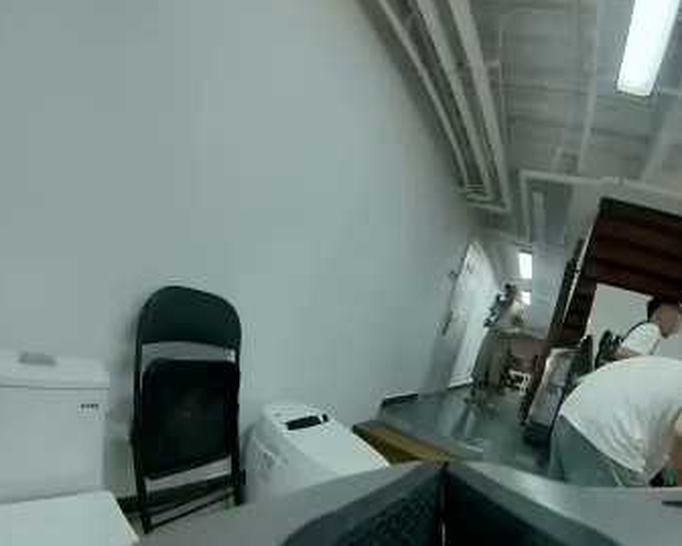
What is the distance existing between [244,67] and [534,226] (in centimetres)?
327.3

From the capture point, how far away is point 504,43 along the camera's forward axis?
5.168 ft

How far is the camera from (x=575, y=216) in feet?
8.330

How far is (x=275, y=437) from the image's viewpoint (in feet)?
3.952

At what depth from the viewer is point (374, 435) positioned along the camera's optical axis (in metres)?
2.172

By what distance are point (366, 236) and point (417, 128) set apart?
931 millimetres

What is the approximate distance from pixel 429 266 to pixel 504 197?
1.036 m

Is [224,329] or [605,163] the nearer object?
[224,329]

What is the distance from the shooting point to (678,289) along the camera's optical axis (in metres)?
1.864

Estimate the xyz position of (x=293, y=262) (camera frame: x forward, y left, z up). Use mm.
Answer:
(1575, 236, 51)

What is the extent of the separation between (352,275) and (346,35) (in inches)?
53.16

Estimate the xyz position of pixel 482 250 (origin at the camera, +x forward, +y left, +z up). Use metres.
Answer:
(3.940, -1.919, 0.346)

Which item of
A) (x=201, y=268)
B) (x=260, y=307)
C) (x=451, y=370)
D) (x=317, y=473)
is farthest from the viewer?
(x=451, y=370)

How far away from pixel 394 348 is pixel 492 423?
158.8 centimetres

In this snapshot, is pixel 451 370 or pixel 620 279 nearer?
pixel 620 279

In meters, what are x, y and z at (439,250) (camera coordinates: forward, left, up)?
(2.898, -0.944, 0.232)

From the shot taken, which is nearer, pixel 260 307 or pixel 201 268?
pixel 201 268

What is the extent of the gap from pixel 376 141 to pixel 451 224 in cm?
151.1

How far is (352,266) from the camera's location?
1.942 metres

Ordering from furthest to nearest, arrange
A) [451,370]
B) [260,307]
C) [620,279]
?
[451,370] → [620,279] → [260,307]

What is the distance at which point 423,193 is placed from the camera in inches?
95.48

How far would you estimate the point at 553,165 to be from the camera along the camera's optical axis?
7.559 ft

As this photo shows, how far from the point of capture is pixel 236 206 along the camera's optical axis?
4.225 ft
